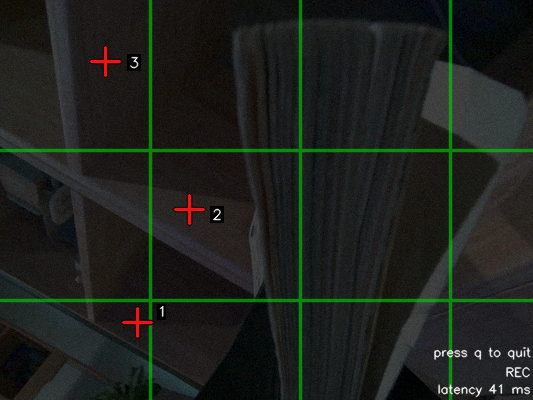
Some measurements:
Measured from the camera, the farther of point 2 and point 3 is point 2.
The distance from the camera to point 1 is thirty-two inches.
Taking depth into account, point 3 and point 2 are seven inches apart.
